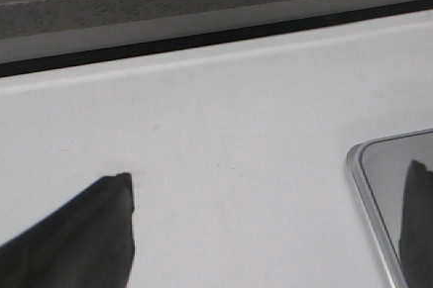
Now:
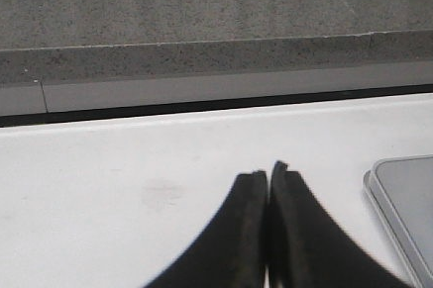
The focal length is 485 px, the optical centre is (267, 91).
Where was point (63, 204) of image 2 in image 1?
[5, 205]
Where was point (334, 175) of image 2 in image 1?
[313, 144]
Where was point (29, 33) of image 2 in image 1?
out of view
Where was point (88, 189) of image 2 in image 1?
[32, 182]
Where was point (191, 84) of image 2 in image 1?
[141, 28]
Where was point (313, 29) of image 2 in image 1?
out of view
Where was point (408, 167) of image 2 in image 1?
[397, 150]
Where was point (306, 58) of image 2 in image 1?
out of view
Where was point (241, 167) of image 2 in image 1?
[207, 139]
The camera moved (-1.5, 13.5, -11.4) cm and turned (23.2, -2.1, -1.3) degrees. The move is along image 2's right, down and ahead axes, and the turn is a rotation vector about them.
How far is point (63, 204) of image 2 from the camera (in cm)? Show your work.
Same point in image 1: (5, 205)
Lens distortion: small
Corrected for the turn = (5, 205) rotated by (-23.2, 2.1, 1.3) degrees = (-28, 436)
Disparity in y = 436 - 204 = 232 px
Pixels from centre = 436 - 91 = 345 px
Depth = (focal length * move down - pixels from centre * move ahead) / disparity = (485 * 13.5 - 345 * (-11.4)) / 232 = (6547.5 - (-3933)) / 232 = 10480.5 / 232 = 45.2 cm
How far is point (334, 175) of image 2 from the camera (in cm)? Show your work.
Same point in image 1: (313, 144)
Lens distortion: small
Corrected for the turn = (313, 144) rotated by (-23.2, 2.1, 1.3) degrees = (335, 367)
Disparity in y = 367 - 175 = 192 px
Pixels from centre = 367 - 91 = 276 px
Depth = (focal length * move down - pixels from centre * move ahead) / disparity = (485 * 13.5 - 276 * (-11.4)) / 192 = (6547.5 - (-3146.4)) / 192 = 9693.9 / 192 = 50.5 cm
